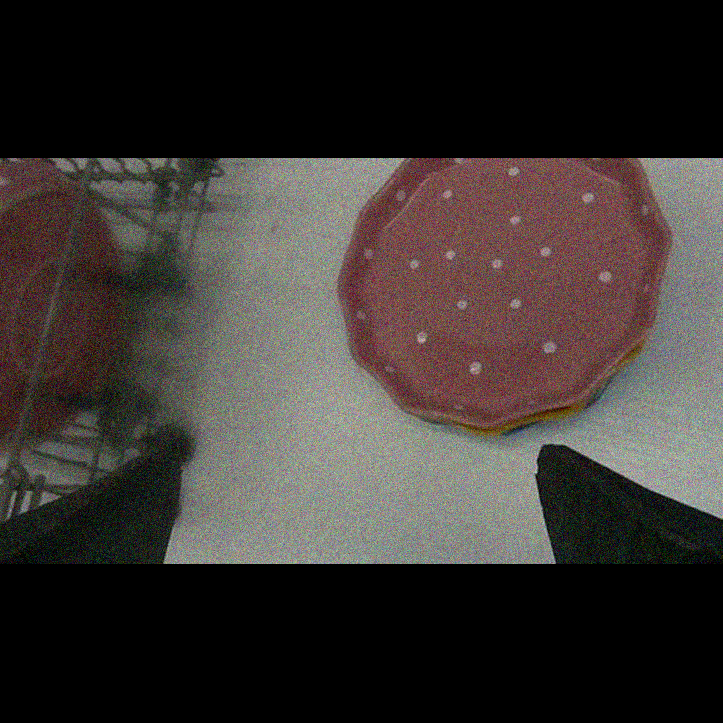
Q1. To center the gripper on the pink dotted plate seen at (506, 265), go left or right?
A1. Right.

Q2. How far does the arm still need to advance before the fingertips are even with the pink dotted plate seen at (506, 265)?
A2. 0.196 m.

